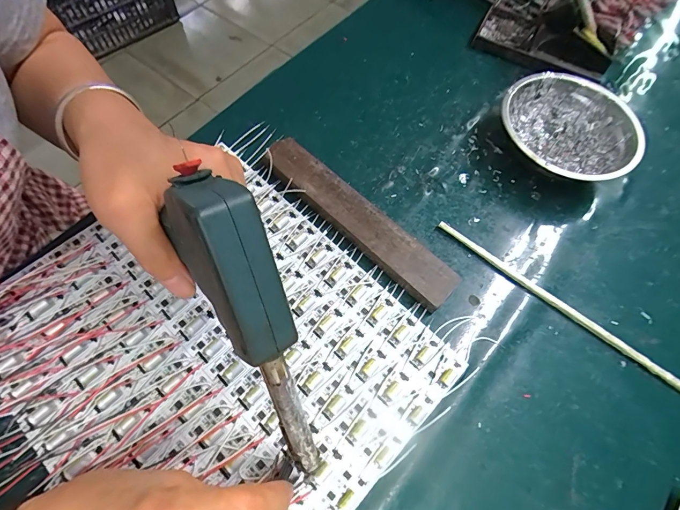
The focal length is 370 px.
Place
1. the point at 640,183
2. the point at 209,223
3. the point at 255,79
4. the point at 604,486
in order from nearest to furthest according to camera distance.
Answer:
the point at 209,223 → the point at 604,486 → the point at 640,183 → the point at 255,79

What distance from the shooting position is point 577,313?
29.3cm

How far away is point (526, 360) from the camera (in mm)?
279

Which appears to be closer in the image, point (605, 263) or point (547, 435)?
point (547, 435)

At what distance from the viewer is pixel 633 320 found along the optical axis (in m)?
0.294

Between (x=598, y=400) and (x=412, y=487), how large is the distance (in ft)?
0.497

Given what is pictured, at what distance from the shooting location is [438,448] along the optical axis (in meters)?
0.248

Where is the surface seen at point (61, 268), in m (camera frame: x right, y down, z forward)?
(-0.214, 0.011, 0.283)

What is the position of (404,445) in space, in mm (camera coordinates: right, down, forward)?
(43, 128, 247)

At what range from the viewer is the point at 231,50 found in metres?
1.667

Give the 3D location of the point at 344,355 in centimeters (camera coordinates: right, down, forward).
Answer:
(0.3, 7.4, 27.1)

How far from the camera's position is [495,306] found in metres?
0.295

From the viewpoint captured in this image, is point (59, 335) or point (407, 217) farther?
point (407, 217)

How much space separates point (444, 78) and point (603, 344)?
0.328 meters

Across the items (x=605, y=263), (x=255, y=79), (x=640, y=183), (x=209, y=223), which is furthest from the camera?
(x=255, y=79)

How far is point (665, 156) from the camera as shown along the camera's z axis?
1.178ft

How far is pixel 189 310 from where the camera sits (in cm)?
28.1

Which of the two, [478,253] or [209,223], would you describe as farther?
[478,253]

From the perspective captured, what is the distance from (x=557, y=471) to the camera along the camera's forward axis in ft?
0.813

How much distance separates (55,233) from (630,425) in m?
0.527

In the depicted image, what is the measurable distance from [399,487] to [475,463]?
54mm

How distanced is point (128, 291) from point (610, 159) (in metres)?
0.430

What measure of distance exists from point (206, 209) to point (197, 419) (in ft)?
0.558
